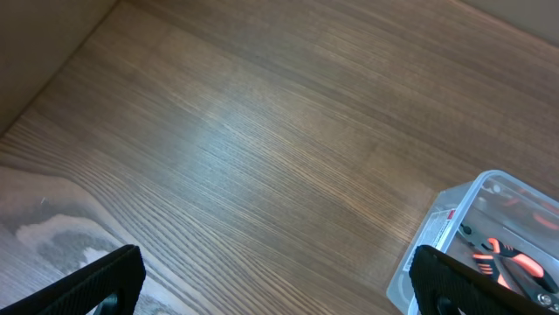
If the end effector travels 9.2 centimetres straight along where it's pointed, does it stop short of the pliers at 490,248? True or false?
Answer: true
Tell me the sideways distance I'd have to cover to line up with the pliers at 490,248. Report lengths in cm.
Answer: 27.1 centimetres right
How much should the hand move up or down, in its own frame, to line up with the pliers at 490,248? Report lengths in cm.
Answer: 19.1 centimetres down
